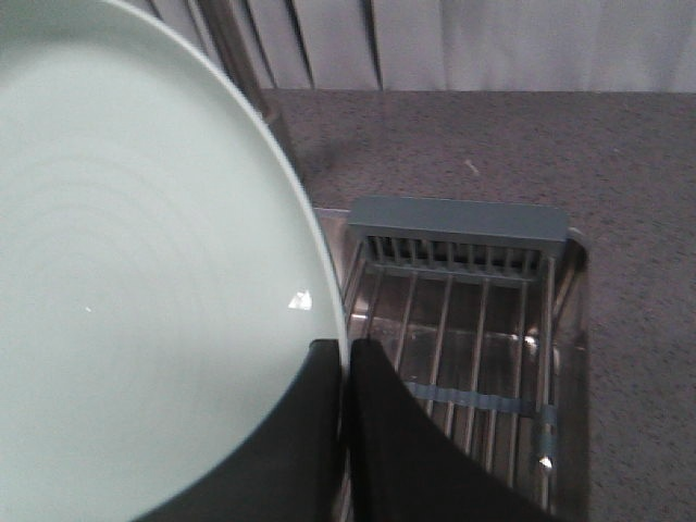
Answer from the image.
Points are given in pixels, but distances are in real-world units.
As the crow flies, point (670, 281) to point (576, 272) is 6.6 cm.
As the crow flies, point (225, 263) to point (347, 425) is 5.1 cm.
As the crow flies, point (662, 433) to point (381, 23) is 43.2 cm.
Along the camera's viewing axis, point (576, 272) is 44.7 cm out.
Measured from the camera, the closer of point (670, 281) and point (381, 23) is point (670, 281).
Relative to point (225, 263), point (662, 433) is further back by 22.2 cm.
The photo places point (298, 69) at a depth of 62.7 cm.
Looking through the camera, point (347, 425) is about 10.8 cm away.
